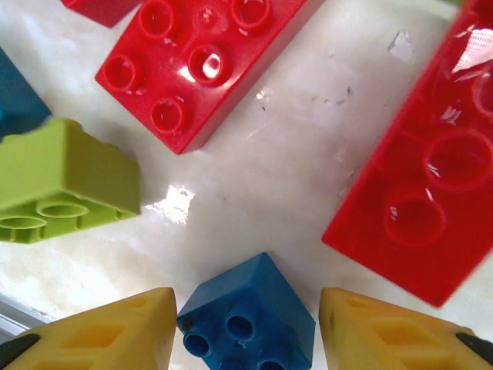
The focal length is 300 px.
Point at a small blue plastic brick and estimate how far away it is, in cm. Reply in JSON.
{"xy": [250, 301], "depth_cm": 8.6}
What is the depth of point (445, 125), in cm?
6.7
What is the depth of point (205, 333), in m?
0.09
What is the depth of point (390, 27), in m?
0.08
